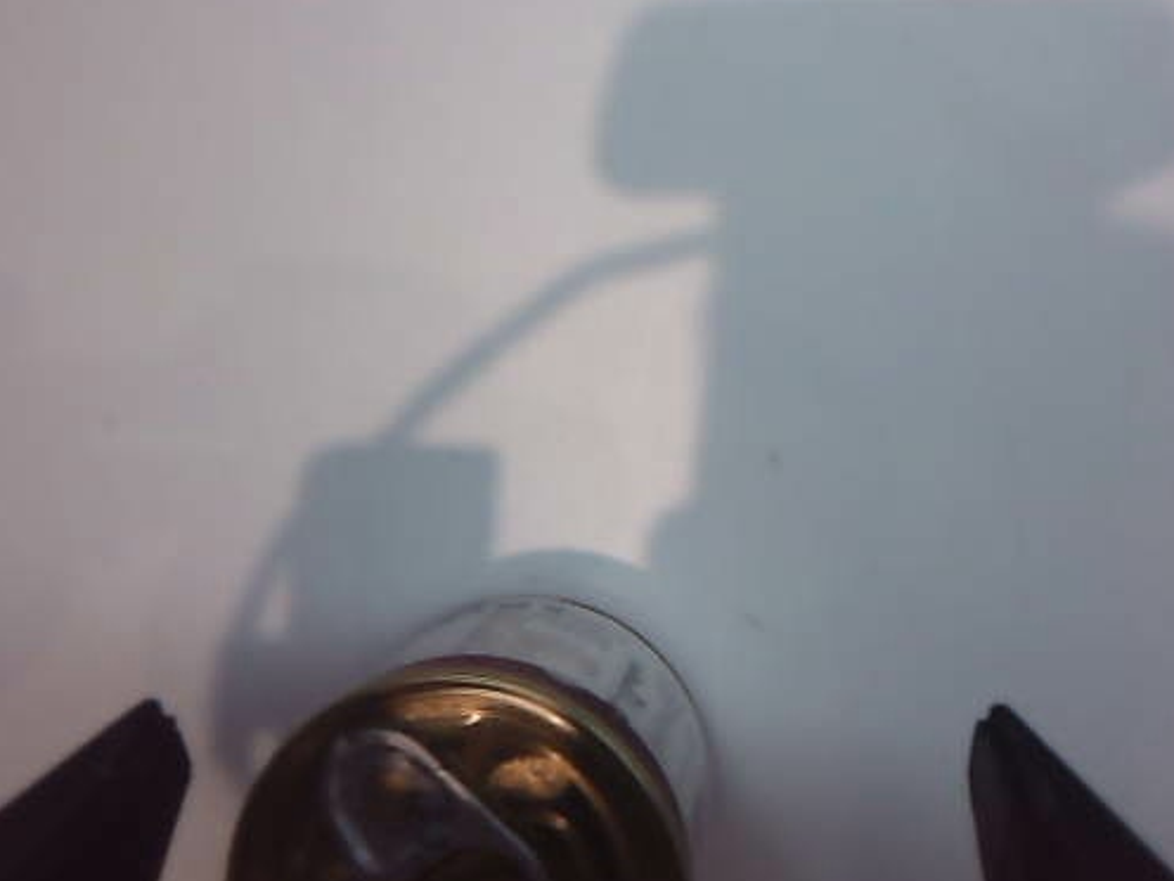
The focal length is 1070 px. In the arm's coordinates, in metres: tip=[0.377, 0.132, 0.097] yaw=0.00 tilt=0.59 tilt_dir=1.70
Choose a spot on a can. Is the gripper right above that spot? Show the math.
Can: pixel (484, 721)
Where the gripper would land: (665, 589)
Error right in the picture ≈ -0.017 m
Error up in the picture ≈ -0.008 m
Picture right, in the arm's axes = (cos(yaw), sin(yaw)) = (cos(0.00), sin(0.00)) = (1.000, 0.000)
Picture up, in the arm's axes = (-sin(yaw), cos(yaw)) = (0.000, 1.000)
Move = error right × picture right + error up × picture up = -0.017 × (1.000, 0.000) + (-0.008) × (0.000, 1.000) = (-0.017, -0.008) m
Target = tip + move = (0.377, 0.132) + (-0.017, -0.008) = (0.360, 0.124) m
Length of the move = √((-0.017)² + (-0.008)²) = 0.019 m
Lined up (within 0.02 m)? 0.019 < 0.02, so yes
